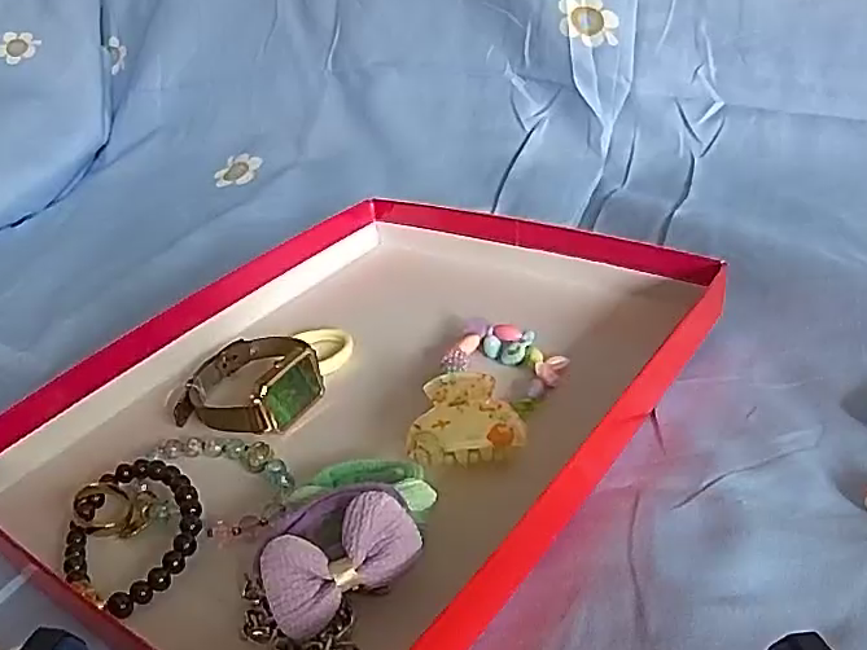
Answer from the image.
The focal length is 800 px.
Prompt: With y growing downward, would a filter keeping objects whose y is smaller than the y of the yellow clip keep the purple bow?
Response: no

Prompt: Imagine a barrier running down the right edge of the frame. Which would be nearer to it sideways, the yellow clip or the watch?
Response: the yellow clip

Prompt: Which direction, left or right as seen in the image, should the yellow clip be nudged to get it closer to the watch?
Response: left

